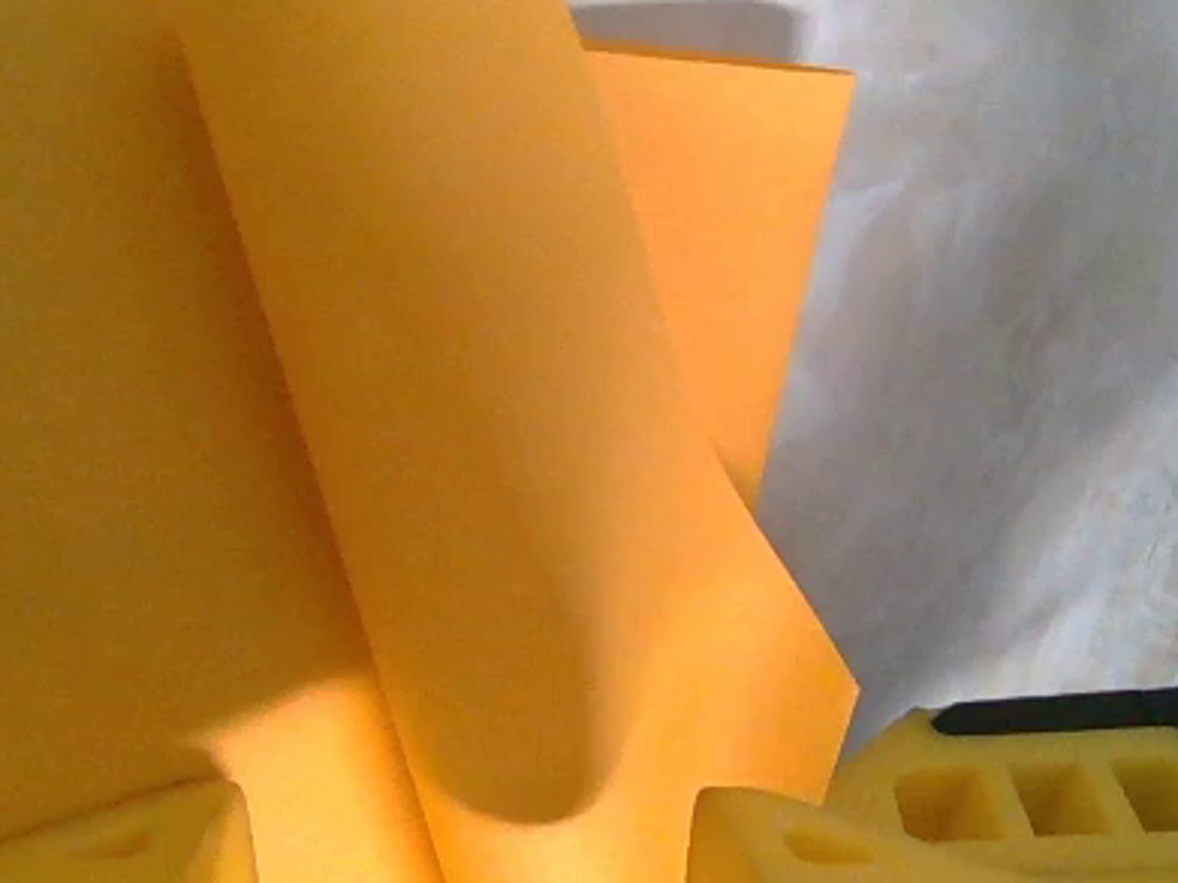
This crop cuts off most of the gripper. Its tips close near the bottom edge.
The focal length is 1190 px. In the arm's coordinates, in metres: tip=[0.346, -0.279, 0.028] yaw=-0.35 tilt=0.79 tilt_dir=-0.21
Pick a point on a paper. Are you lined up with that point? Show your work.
Paper: at (64, 595)
Spot straight below the gripper: (409, 804)
Offset right in the image ~ -0.024 m
Offset up in the image ~ 0.026 m
Image right, in the arm's axes = (cos(yaw), sin(yaw)) = (cos(-0.35), sin(-0.35)) = (0.939, -0.343)
Image up, in the arm's axes = (-sin(yaw), cos(yaw)) = (0.343, 0.939)
Move = offset right * image right + offset up * image up = -0.024 * (0.939, -0.343) + 0.026 * (0.343, 0.939) = (-0.014, 0.033) m
Goal = tip + move = (0.346, -0.279) + (-0.014, 0.033) = (0.332, -0.246) m
Length of the move = sqrt((-0.014)**2 + 0.033**2) = 0.036 m
Lined up (within 0.02 m)? 0.036 >= 0.02, so no
